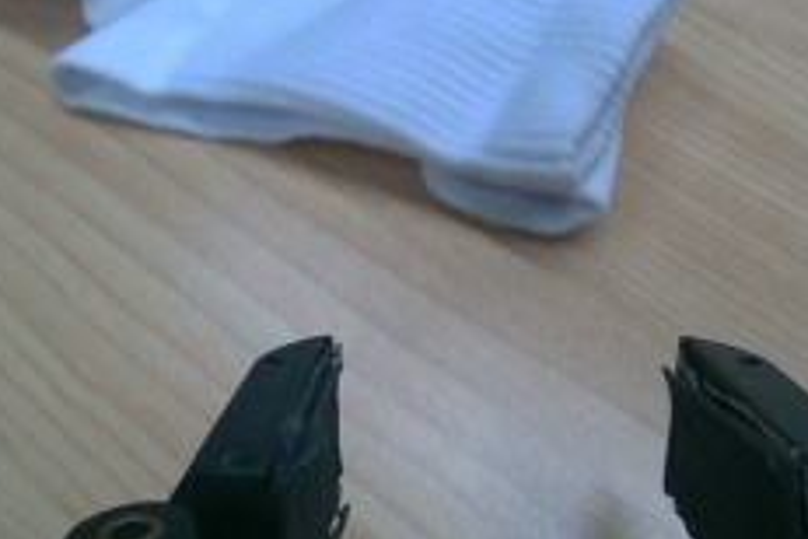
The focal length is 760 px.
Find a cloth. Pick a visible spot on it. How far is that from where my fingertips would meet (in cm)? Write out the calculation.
Where the fingertips would meet: pixel (499, 397), depth ≈ 11.2 cm
Cloth: pixel (449, 47), depth ≈ 16.5 cm
Forward = object depth - fingertip depth = 16.5 - 11.2 = 5.3 cm
Right of the fingertips ≈ -0.7 cm
Down from the fingertips ≈ -7.3 cm
Distance = √(forward² + right² + down²) = √(5.3² + (-0.7)² + (-7.3)²) = 9.0 cm
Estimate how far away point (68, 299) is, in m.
0.163
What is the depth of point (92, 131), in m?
0.183
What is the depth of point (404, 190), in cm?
16.9
